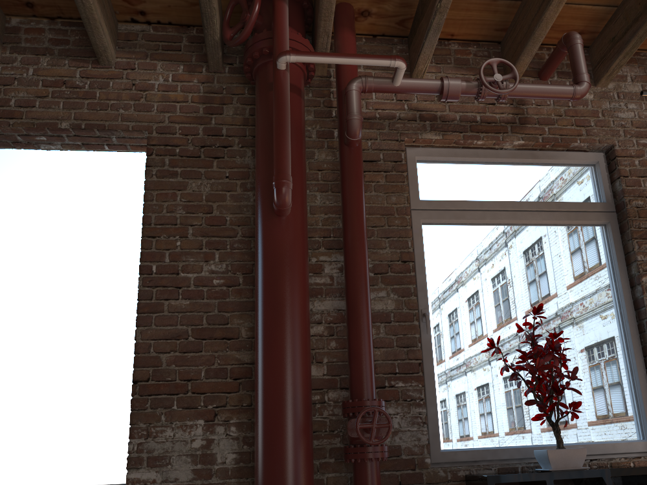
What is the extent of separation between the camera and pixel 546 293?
10.3 ft

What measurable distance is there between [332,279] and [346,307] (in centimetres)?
29

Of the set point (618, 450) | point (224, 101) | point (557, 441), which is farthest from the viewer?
point (224, 101)

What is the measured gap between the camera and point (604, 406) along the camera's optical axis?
293 centimetres

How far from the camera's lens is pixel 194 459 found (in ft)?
8.49

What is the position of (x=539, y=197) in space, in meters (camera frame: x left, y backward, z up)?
(-1.28, -3.36, 0.27)

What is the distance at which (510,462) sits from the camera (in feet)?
9.14

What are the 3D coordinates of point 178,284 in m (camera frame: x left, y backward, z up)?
(0.72, -2.88, -0.21)

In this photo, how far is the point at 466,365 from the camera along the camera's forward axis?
2.95 m

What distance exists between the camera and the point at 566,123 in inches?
136

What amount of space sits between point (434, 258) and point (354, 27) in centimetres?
136

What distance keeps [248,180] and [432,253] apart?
1.08 meters

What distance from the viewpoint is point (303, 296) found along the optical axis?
8.66ft

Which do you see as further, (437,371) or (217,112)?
(217,112)

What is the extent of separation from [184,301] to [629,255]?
2.50 meters

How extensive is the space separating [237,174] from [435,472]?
1.84m

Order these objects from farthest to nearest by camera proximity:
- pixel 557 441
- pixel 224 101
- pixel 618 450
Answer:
pixel 224 101 > pixel 618 450 > pixel 557 441

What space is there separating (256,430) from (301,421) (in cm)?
20

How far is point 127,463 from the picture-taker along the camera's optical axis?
8.39 ft

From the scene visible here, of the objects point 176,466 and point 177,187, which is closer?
point 176,466

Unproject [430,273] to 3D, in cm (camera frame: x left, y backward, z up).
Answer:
(-59, -312, -17)

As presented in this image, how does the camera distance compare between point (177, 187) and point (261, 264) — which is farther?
point (177, 187)

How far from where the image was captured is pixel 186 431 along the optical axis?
2.63 metres
